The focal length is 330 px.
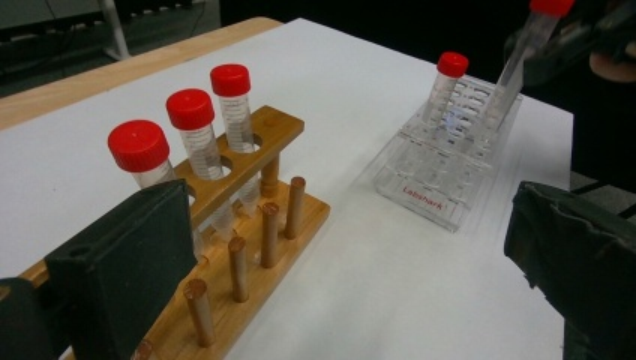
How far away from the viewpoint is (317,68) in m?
0.491

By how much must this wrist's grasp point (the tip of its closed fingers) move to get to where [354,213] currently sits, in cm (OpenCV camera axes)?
(2.3, 2.2, 17.7)

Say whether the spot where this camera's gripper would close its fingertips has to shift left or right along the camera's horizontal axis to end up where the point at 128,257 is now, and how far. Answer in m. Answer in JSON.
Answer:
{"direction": "left", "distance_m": 0.047}

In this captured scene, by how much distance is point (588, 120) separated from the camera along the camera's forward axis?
99.5 centimetres

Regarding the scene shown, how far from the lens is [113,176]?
0.942 feet

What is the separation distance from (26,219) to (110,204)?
56mm

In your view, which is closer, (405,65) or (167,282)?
(167,282)

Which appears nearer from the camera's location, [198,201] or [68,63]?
[198,201]

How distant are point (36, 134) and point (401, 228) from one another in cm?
35.8

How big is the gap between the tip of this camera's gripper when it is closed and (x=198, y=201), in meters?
0.090

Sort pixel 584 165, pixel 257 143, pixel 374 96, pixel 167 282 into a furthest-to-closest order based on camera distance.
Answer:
1. pixel 584 165
2. pixel 374 96
3. pixel 257 143
4. pixel 167 282

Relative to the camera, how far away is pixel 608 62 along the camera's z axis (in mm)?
266

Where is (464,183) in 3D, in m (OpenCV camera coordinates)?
(0.122, 0.003, 0.270)

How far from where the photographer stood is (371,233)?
277mm

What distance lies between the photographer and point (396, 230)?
282 mm

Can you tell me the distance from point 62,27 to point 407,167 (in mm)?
2235

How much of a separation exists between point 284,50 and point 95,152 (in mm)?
324

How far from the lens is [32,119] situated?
1.180 feet

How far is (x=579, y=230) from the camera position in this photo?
6.7 centimetres

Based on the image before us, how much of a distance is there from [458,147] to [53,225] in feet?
1.043

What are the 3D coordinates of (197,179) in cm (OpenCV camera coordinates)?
(-6.6, -0.1, 17.9)

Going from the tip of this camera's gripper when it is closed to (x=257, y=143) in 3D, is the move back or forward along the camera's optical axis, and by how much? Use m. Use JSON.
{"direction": "forward", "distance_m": 0.106}

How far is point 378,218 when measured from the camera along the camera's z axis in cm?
29.0

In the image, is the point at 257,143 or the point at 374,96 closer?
the point at 257,143

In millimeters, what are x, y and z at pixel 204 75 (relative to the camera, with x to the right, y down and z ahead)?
(-152, -141, 436)

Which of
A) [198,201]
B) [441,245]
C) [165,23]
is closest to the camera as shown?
[198,201]

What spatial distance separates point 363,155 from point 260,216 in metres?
0.147
